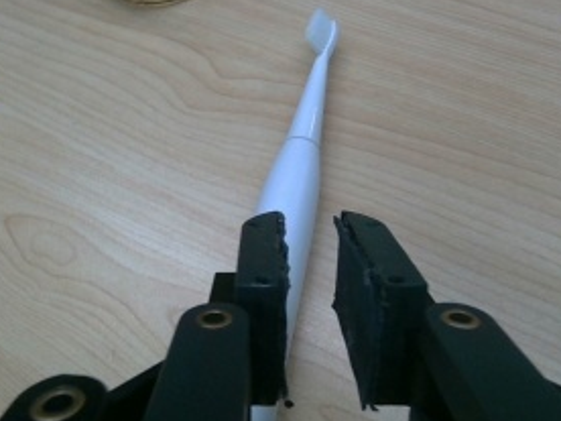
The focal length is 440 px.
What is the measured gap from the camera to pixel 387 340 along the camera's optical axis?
7.5 cm

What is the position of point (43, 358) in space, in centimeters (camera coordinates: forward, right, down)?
(16.9, -9.3, 5.8)

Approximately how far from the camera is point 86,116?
231 millimetres

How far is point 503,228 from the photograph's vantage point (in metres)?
0.178

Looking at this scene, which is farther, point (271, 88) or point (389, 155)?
point (271, 88)

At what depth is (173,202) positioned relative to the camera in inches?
7.84

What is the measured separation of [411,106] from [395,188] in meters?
0.047

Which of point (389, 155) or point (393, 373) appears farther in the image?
point (389, 155)

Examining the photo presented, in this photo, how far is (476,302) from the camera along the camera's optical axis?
16.5 cm

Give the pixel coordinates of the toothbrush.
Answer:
(293, 173)

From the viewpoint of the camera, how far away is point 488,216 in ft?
0.593

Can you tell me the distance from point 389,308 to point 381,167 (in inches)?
5.17

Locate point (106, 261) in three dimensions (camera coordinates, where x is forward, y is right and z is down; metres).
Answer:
(0.188, -0.075, 0.022)

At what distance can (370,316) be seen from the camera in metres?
0.078

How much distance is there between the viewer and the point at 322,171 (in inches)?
7.86

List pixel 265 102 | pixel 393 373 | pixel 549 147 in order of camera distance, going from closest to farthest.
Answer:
pixel 393 373 < pixel 549 147 < pixel 265 102

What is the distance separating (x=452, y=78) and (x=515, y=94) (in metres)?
0.029

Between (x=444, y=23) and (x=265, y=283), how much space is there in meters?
0.216
